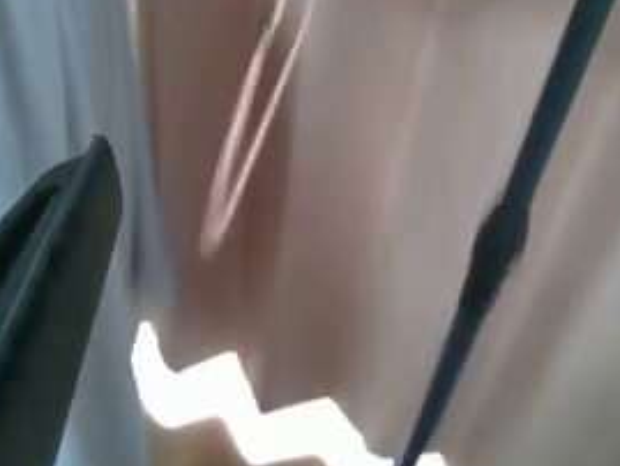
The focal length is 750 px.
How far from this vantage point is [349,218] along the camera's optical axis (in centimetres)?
85.3

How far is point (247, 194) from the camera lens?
2.877 feet

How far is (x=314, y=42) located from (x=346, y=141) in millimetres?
116

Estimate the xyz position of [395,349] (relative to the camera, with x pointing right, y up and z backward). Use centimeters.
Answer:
(11.4, -15.1, -99.1)

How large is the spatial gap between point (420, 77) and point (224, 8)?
7.71 inches

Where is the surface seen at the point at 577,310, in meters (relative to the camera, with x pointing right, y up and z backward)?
(0.307, -0.088, -0.854)

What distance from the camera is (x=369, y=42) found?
690 mm

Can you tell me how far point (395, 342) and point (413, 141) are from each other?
328mm

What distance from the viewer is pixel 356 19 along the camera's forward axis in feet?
2.219

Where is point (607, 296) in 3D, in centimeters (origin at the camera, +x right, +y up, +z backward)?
(33.2, -7.0, -82.7)

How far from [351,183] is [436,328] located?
24.7 cm

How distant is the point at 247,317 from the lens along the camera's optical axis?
104.0 cm

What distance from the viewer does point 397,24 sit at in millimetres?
668

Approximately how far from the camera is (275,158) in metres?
0.822

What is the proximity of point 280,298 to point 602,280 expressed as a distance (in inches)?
15.84

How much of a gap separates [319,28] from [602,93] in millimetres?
264

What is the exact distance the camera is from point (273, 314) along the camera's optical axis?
1.022 metres

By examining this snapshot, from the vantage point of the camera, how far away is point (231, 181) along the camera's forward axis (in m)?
0.866
